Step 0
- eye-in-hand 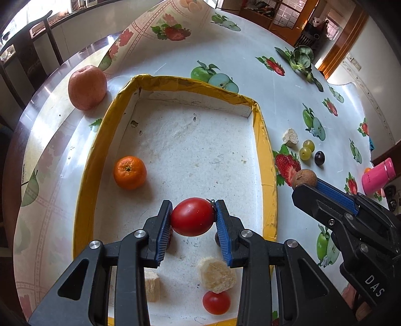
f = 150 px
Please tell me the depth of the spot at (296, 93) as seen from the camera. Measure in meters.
0.282
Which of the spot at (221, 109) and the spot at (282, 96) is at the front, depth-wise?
spot at (221, 109)
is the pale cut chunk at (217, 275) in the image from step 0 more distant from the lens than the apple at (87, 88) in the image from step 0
No.
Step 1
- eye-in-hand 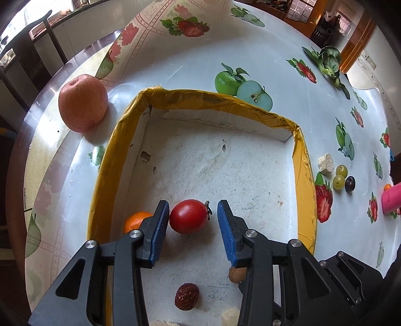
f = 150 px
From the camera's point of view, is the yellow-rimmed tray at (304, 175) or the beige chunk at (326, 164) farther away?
beige chunk
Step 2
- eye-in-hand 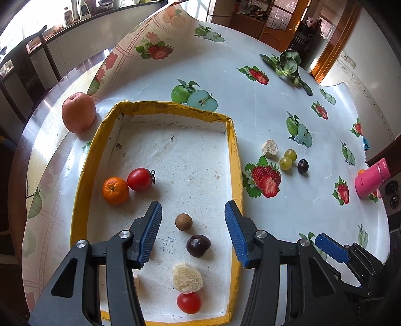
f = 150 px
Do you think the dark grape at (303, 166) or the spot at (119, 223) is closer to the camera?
spot at (119, 223)
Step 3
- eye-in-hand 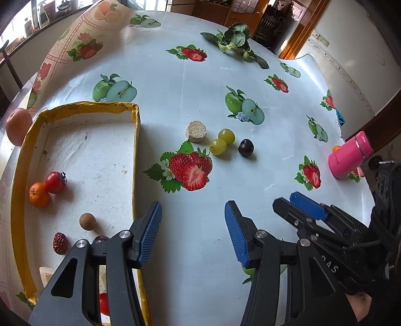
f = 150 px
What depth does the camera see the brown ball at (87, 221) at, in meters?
0.137
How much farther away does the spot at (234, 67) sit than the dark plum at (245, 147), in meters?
0.086
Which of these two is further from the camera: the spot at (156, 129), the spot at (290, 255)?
spot at (156, 129)
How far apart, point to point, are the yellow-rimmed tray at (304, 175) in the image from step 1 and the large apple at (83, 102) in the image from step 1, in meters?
0.256
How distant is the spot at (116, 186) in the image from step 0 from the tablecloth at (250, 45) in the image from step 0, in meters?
0.430
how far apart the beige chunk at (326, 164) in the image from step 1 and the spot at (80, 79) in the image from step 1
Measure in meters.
0.342
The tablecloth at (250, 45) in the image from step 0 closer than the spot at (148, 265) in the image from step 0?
No.
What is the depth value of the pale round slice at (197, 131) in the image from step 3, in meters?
0.223
